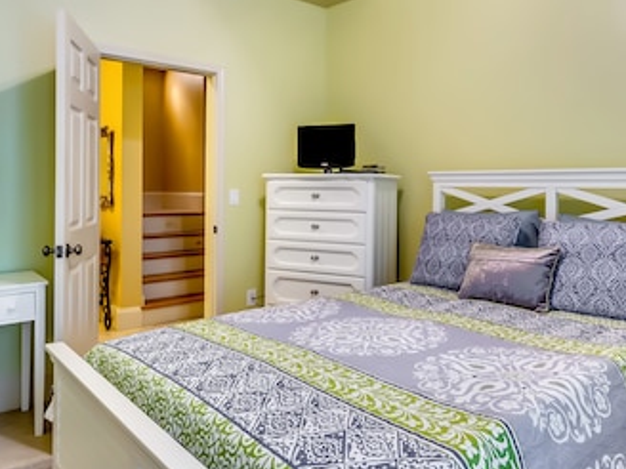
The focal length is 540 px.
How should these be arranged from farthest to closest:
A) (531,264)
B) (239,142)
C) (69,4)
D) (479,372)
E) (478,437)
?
(239,142), (69,4), (531,264), (479,372), (478,437)

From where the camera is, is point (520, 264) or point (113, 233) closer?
point (520, 264)

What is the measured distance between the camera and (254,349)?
179 cm

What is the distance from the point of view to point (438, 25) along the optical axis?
3433mm

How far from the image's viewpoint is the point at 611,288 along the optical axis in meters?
2.10

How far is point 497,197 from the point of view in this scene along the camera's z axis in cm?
312

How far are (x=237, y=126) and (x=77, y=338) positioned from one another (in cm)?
174

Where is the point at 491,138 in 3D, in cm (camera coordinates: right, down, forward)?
(111, -60, 318)

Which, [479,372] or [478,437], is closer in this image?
[478,437]

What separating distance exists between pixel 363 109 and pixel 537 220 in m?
1.82

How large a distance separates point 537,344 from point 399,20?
2.70 meters

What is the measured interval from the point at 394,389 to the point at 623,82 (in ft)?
7.00

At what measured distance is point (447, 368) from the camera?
5.15 feet

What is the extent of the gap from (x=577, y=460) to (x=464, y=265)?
4.60 ft

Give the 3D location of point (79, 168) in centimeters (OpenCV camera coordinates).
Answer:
(-125, -37, 309)

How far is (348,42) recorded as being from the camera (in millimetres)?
4155

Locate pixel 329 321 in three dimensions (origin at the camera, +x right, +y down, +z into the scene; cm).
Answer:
(8, 34, 216)

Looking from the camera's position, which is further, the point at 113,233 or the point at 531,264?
the point at 113,233

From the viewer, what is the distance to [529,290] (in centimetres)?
225

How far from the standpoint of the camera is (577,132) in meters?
2.75

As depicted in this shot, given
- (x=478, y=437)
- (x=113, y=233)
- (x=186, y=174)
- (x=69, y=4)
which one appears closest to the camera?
(x=478, y=437)

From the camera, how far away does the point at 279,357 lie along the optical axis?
1701 mm

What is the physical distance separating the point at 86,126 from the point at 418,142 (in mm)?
2056
